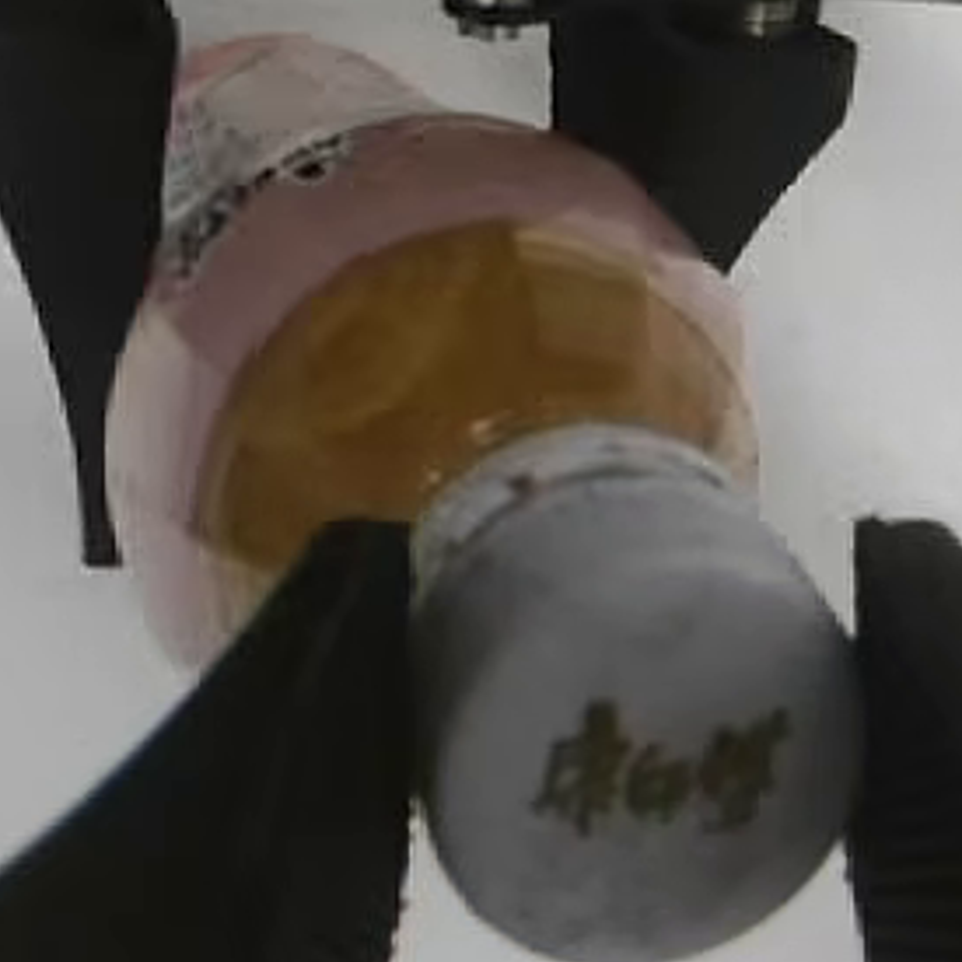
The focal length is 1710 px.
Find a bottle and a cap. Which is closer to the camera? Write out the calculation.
Bottle: pixel (418, 316), depth ~ 14.1 cm
Cap: pixel (634, 669), depth ~ 10.5 cm
Comparison: 10.5 < 14.1
Answer: cap
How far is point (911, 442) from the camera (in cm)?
37.3
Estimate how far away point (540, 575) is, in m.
0.106
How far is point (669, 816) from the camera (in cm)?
10.8
